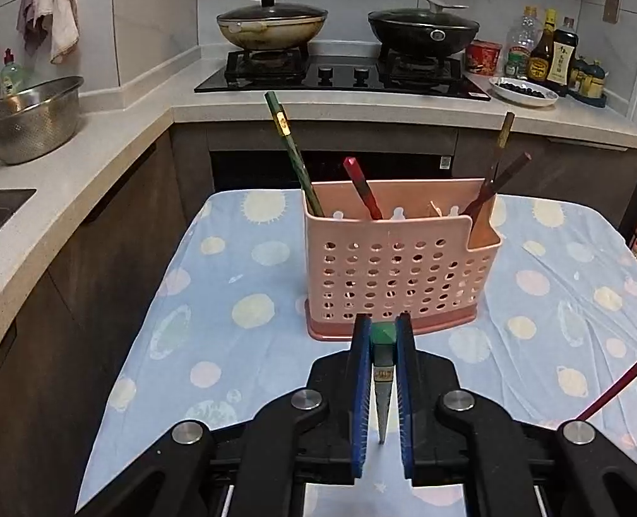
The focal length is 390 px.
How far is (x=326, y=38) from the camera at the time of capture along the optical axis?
1.211 metres

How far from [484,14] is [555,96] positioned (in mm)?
503

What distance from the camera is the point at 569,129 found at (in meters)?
0.778

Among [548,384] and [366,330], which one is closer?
[366,330]

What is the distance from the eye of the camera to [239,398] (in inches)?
13.18

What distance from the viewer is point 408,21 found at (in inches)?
32.90

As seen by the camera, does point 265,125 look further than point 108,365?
Yes

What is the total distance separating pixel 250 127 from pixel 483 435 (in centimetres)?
87.1

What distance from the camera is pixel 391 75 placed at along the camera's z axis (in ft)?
3.178

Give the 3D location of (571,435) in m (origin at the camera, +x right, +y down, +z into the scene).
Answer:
(0.048, 0.037, 0.059)

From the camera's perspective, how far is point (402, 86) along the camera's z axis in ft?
2.969

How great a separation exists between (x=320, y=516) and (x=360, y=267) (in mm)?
211

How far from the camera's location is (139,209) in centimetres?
74.3

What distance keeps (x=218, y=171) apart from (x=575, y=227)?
80.1 centimetres

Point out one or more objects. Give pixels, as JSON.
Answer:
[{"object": "green chopstick", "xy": [382, 385]}]

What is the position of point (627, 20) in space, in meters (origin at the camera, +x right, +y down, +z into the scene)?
(0.960, -0.757, 0.764)

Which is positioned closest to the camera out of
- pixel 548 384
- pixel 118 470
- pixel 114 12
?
pixel 118 470

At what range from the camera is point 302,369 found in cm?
36.1
